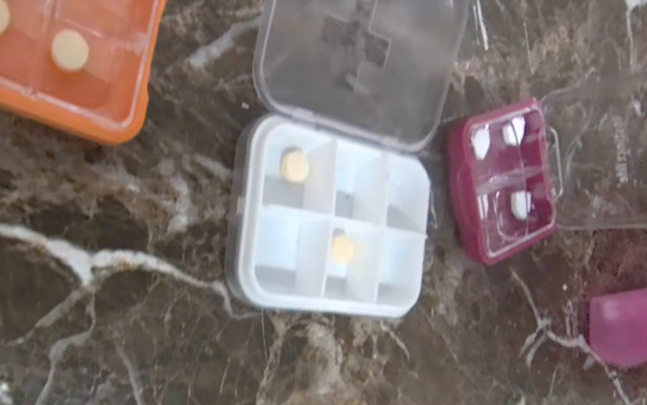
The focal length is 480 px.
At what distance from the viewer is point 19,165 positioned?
0.136 metres

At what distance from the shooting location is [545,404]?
32.2 centimetres

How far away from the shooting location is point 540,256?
12.70 inches

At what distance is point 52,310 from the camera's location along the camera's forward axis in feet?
0.455

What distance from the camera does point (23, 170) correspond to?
13.6cm

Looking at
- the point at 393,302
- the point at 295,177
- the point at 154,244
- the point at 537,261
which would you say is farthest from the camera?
the point at 537,261

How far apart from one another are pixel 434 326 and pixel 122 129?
7.25 inches

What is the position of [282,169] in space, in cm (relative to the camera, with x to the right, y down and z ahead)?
(-1.7, -1.1, 18.3)

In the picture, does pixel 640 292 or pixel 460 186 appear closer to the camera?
pixel 460 186

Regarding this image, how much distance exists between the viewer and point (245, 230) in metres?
0.176

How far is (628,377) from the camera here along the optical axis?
1.272 feet

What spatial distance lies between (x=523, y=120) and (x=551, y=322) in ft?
0.384

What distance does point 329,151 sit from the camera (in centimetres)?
19.6

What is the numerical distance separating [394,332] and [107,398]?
14.1 centimetres

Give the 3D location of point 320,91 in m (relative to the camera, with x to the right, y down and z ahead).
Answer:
(-0.004, -0.043, 0.218)

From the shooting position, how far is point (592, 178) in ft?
1.182

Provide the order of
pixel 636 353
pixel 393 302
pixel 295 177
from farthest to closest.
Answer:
pixel 636 353
pixel 393 302
pixel 295 177

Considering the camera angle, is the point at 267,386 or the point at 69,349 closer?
the point at 69,349

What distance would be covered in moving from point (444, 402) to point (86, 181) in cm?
20.7

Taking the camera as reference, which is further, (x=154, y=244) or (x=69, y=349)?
(x=154, y=244)

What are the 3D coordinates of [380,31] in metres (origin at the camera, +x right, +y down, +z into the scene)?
(0.022, -0.072, 0.243)

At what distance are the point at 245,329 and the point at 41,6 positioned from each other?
0.128 m

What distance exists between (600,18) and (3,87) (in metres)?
0.364
